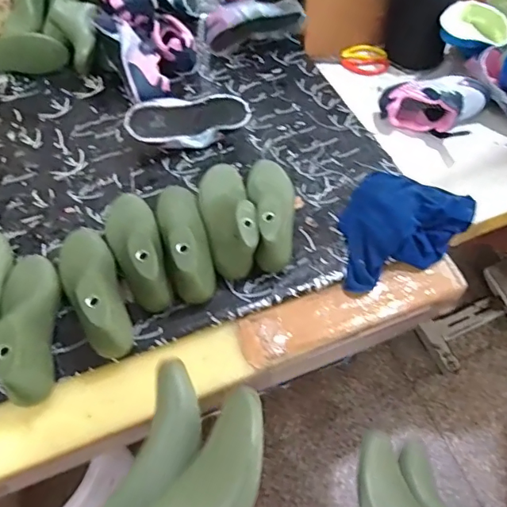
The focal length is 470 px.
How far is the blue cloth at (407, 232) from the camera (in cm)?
71.9
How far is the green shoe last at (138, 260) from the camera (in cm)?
65.6
